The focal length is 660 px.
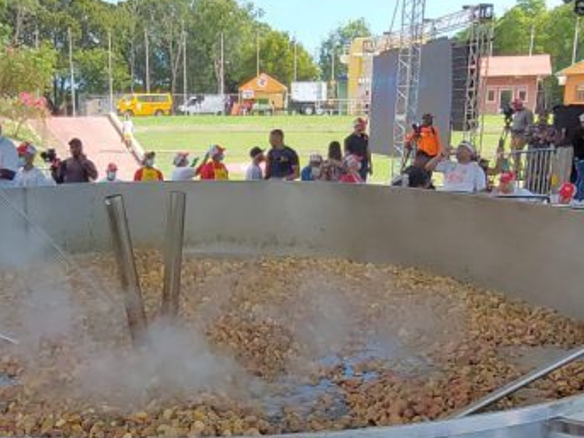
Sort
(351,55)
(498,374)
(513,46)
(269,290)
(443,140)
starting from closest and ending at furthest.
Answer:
(498,374) → (269,290) → (443,140) → (351,55) → (513,46)

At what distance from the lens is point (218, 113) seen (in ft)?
147

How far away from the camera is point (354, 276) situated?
15.6 ft

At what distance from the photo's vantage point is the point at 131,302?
310 centimetres

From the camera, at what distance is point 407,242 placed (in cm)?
497

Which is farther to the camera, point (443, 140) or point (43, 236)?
point (443, 140)

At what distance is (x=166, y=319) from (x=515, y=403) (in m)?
1.75

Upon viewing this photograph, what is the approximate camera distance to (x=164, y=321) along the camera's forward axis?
3478 mm

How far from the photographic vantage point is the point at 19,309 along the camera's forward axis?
3.87m

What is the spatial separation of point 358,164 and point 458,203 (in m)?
3.32

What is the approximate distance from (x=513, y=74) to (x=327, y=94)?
16.4 meters

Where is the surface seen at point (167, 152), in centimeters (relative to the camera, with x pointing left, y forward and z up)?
(359, 1892, 188)

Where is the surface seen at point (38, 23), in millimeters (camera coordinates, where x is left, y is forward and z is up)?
(17496, 45321, 13391)

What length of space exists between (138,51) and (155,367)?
5037 cm

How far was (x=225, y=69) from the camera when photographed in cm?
5496

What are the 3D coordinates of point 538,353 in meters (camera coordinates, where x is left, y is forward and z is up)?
(-1.26, 3.49, -0.70)

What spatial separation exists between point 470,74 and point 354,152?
11.3ft

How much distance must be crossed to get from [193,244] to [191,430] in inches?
129

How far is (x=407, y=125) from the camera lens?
10.6 metres

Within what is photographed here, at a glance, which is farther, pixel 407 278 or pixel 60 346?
pixel 407 278

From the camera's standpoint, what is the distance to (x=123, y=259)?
3.05 metres

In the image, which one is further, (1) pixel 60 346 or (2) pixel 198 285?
(2) pixel 198 285

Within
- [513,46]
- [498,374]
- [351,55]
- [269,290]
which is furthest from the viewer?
[513,46]
